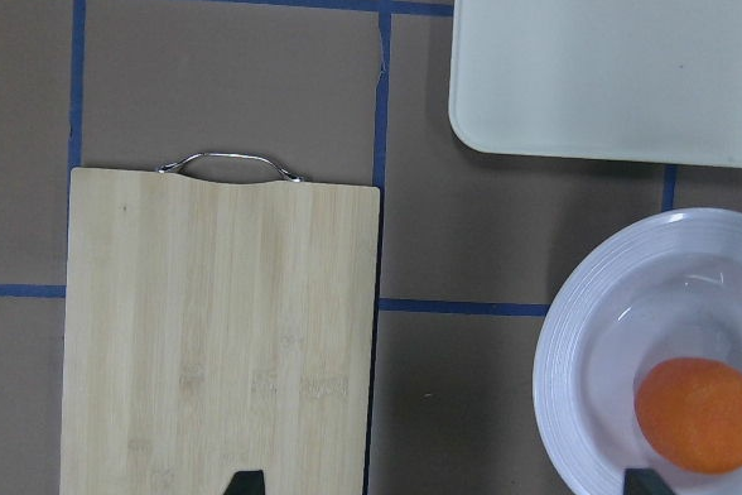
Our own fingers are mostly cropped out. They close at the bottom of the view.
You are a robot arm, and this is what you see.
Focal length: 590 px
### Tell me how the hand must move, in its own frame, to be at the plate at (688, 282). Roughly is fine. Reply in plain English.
22 cm to the right, 2 cm up and 31 cm forward in the gripper frame.

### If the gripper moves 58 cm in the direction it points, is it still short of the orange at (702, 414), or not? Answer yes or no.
no

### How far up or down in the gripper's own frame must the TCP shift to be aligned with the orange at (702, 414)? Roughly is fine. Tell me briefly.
You'd move 7 cm down.

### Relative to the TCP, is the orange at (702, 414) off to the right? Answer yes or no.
yes

